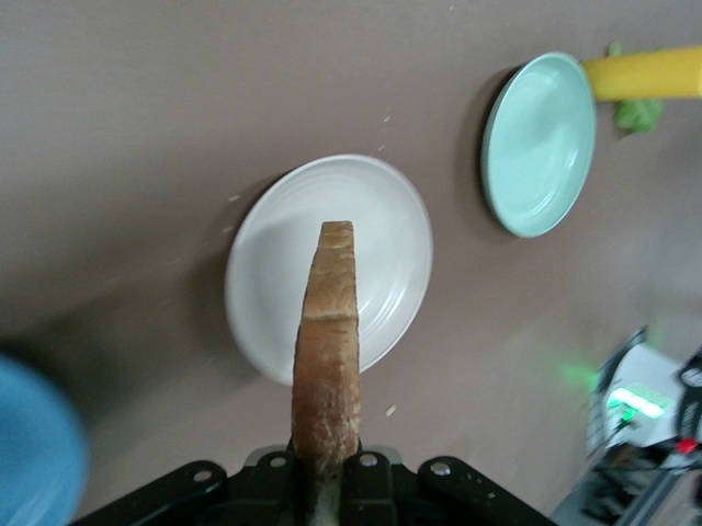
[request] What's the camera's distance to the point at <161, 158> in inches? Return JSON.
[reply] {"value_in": 11}
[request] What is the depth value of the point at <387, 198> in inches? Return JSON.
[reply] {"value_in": 15}
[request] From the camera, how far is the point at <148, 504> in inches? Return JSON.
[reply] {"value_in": 4}
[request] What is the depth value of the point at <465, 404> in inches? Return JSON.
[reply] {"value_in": 22}
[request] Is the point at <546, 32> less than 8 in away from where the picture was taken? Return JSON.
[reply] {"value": false}
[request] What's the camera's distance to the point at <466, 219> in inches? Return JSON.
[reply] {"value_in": 19}
